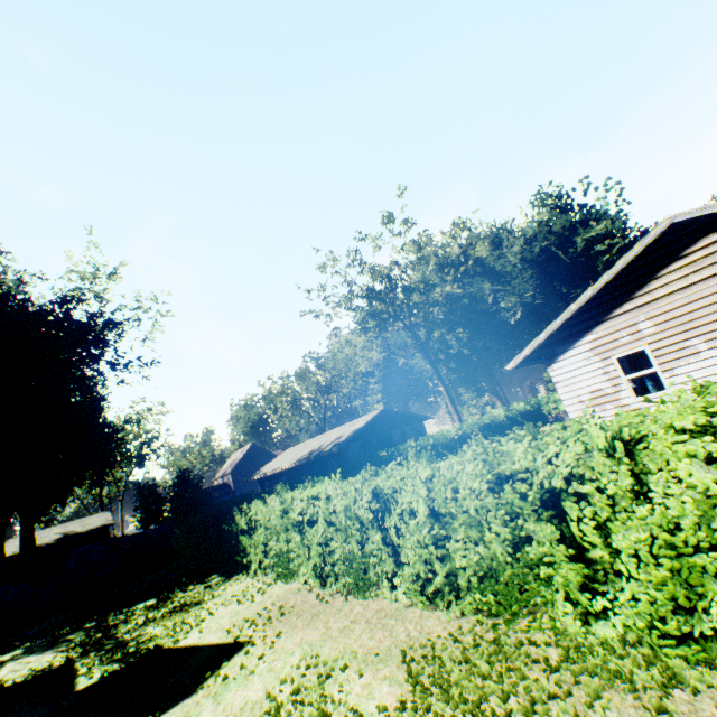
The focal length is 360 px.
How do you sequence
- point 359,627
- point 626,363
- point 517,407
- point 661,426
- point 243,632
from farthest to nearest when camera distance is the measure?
1. point 517,407
2. point 626,363
3. point 243,632
4. point 359,627
5. point 661,426

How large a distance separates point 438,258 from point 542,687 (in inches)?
2710

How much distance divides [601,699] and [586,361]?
1133 cm

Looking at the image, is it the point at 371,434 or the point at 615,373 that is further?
the point at 371,434

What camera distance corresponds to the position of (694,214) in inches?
388

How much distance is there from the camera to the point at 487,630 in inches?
196

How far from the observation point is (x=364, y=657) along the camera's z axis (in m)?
5.36

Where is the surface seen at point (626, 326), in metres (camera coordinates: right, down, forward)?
(8.73, -1.04, 11.66)

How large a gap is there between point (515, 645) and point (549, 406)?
175ft

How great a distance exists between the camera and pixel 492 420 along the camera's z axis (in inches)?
1224

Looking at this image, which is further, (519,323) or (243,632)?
(519,323)

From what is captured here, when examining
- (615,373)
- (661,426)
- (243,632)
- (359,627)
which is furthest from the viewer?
(615,373)

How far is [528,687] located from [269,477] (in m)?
41.6

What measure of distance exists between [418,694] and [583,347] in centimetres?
1198

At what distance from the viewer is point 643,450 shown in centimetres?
393

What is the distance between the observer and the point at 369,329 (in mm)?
43375

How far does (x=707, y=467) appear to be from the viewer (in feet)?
10.7

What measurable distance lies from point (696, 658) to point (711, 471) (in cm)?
192

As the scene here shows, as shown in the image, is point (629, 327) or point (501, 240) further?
point (501, 240)

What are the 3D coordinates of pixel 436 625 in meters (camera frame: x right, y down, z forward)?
(1.21, 4.14, 5.56)

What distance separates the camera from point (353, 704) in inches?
174

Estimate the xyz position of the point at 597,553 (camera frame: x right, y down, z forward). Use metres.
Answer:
(2.88, 2.36, 4.32)

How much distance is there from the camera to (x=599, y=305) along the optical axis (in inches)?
480
